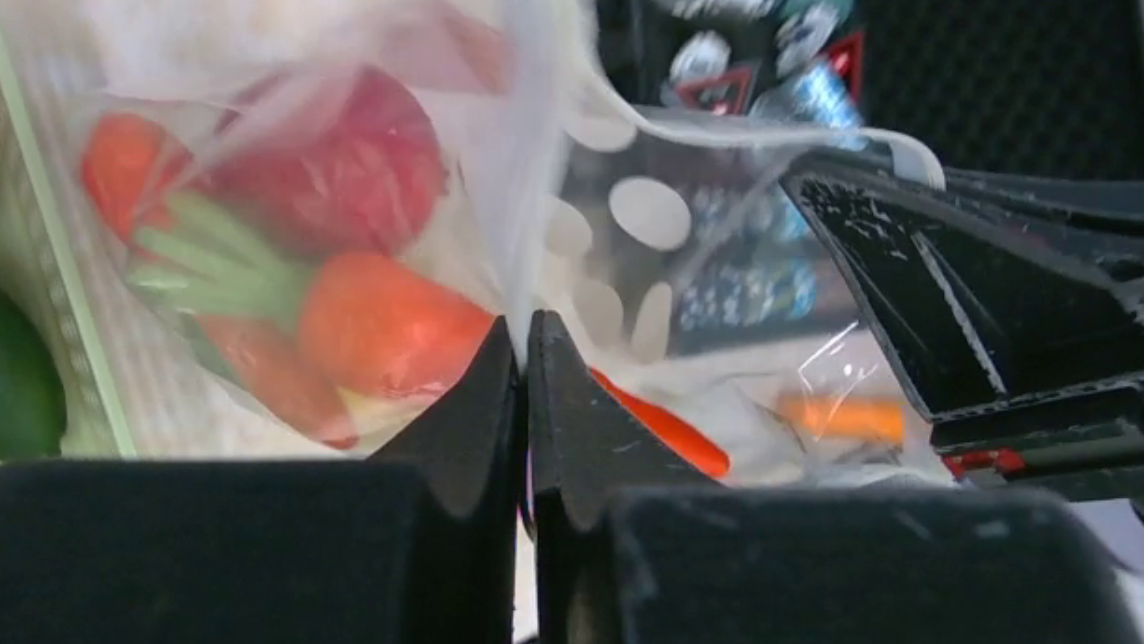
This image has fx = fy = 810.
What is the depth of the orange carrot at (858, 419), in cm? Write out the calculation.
Actual size ≈ 9.7 cm
Edges: (780, 416), (903, 421)
Size in the image = √((903 - 780)² + (421 - 416)²) = 123 px
Distance = focal length × actual size / size in the image = 810 × 9.7 / 123 = 63.9 cm
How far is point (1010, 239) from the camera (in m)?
0.192
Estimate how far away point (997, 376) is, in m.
0.206
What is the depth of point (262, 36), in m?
0.430
